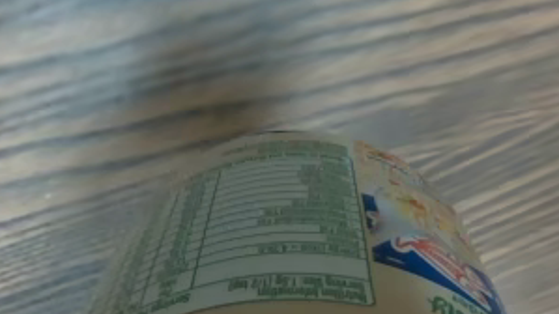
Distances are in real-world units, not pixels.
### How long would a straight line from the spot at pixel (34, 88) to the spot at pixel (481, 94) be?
13.2 cm

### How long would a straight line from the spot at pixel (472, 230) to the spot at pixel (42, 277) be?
13.7 cm

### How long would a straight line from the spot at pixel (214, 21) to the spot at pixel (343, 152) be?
8.9 cm

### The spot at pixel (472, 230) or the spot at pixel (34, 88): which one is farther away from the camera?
The spot at pixel (472, 230)

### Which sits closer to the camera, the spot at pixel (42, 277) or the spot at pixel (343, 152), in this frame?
The spot at pixel (343, 152)

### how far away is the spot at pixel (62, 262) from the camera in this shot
18.2 cm

